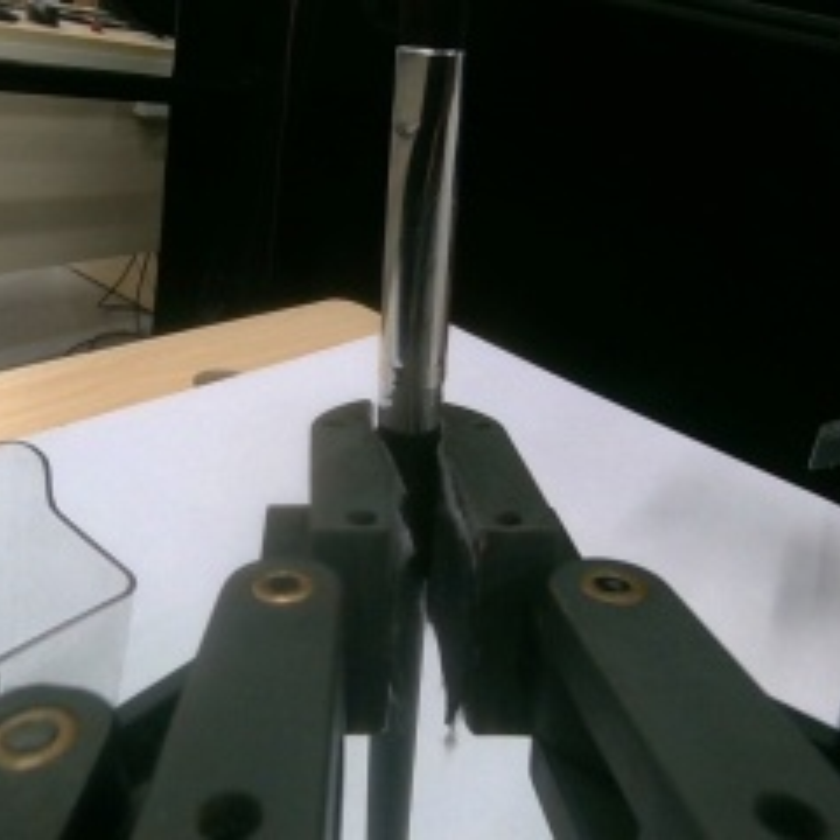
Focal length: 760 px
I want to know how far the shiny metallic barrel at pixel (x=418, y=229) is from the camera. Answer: ~8.6 cm
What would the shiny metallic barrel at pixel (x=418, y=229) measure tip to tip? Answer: ~4.3 cm
